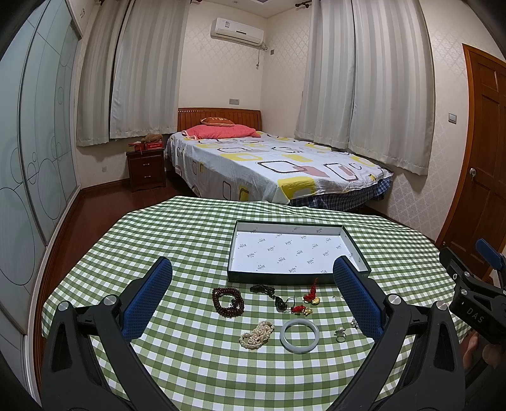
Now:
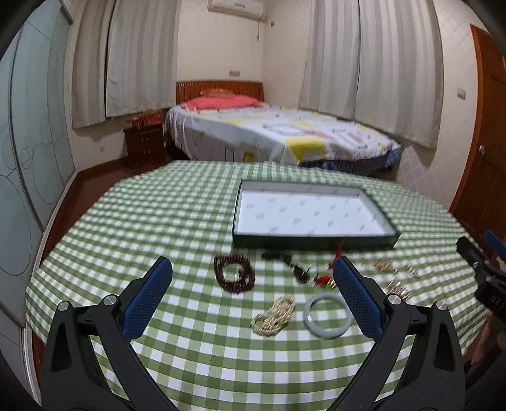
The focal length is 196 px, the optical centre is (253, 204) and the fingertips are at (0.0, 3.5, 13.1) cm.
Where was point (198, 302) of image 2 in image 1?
[200, 322]
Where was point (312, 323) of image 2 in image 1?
[287, 341]
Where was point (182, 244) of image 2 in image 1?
[186, 277]
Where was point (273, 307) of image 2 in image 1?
[257, 328]
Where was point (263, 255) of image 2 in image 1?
[252, 288]
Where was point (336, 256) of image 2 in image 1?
[311, 290]
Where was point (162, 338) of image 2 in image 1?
[172, 348]
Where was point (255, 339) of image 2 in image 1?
[242, 351]
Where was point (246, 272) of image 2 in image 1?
[237, 301]
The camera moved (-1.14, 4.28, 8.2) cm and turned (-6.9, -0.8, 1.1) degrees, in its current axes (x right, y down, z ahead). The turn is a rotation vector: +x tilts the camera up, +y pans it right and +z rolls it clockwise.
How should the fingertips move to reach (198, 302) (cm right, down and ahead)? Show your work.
Same point in image 1: (200, 322)
Lens distortion: too large to triangulate
Depth: about 23.4 cm
Right of the camera: about -7.5 cm
Down from the camera: about 13.3 cm
Offset = (right, down, depth) - fingertips = (-7.5, 13.3, 23.4) - (0.0, 3.5, 13.1) = (-7.5, 9.8, 10.3) cm
Would closing now pinch that exact spot? no
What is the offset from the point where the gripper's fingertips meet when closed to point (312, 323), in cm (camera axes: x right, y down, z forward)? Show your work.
Same point in image 1: (287, 341)
Lens distortion: too large to triangulate
Depth: about 20.4 cm
Right of the camera: about 7.5 cm
Down from the camera: about 15.1 cm
Offset = (right, down, depth) - fingertips = (7.5, 15.1, 20.4) - (0.0, 3.5, 13.1) = (7.5, 11.6, 7.3) cm
Would closing now pinch that exact spot? no
